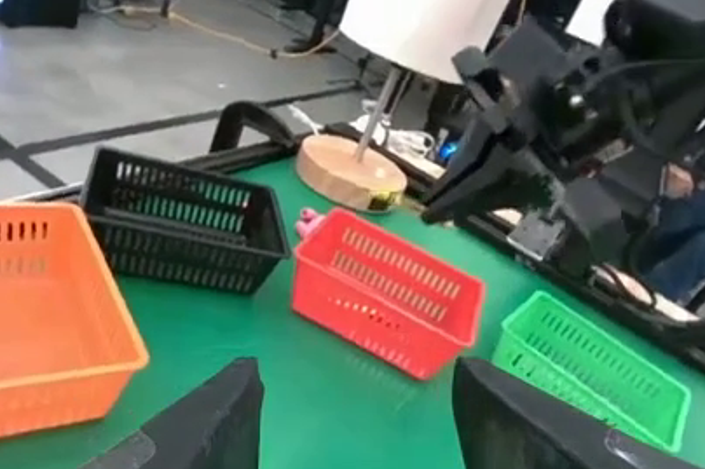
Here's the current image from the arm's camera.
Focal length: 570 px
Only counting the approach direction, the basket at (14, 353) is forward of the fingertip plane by 20.5 centimetres.
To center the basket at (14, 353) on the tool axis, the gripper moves 18.3 centimetres left and 9.5 centimetres down.
